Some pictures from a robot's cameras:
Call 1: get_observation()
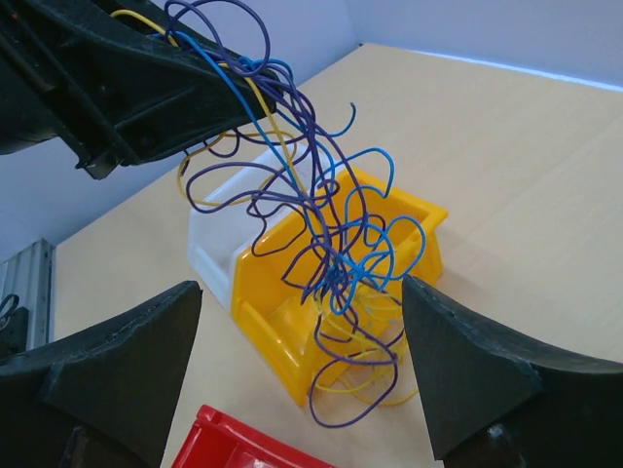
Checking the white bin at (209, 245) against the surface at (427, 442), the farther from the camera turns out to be the white bin at (209, 245).
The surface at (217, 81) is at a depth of 0.172m.
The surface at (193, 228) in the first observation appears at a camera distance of 0.494m.
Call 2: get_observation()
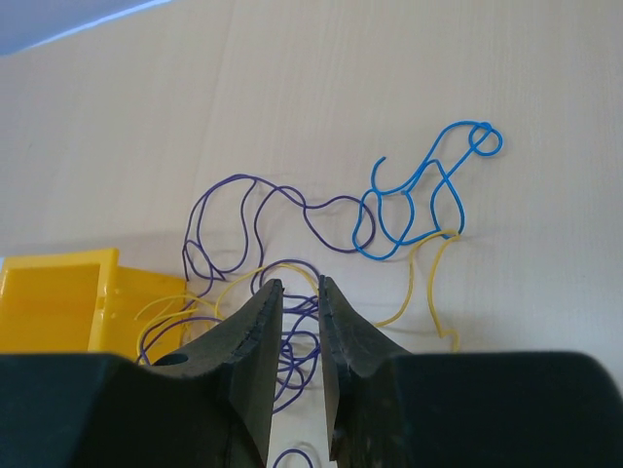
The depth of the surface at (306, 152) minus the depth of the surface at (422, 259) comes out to 0.056m.
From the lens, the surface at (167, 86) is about 0.384m away.
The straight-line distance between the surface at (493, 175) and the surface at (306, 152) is 0.132m.
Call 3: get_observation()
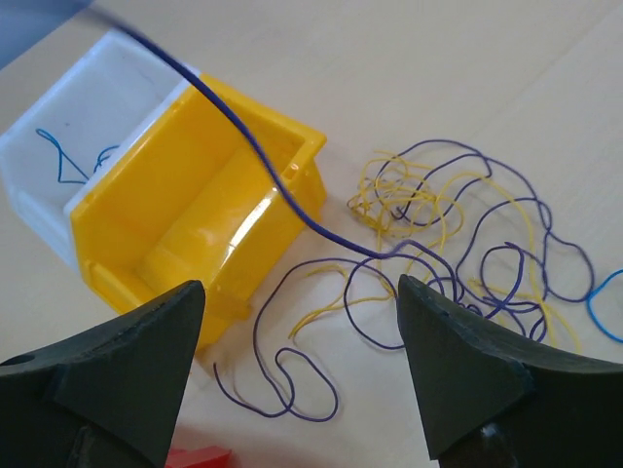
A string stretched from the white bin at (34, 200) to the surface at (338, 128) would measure 0.262m.
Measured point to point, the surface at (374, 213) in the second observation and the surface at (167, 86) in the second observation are 0.264m apart.
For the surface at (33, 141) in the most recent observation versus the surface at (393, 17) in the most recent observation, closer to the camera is the surface at (33, 141) in the most recent observation.
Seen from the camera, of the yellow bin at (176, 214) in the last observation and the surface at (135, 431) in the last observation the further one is the yellow bin at (176, 214) in the last observation.
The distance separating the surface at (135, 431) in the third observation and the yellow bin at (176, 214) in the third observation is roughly 0.254m.
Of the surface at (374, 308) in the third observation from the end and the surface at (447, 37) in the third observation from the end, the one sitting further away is the surface at (447, 37) in the third observation from the end.
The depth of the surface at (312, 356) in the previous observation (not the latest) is 0.249m.
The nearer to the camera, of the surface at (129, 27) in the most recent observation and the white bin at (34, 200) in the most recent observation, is the white bin at (34, 200) in the most recent observation.
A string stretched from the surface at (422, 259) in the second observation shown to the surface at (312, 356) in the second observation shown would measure 0.094m.
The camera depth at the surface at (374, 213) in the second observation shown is 0.255m.
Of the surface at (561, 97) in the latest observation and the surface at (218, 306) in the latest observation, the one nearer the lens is the surface at (218, 306) in the latest observation.
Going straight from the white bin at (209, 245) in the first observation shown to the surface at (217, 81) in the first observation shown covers 0.316m.
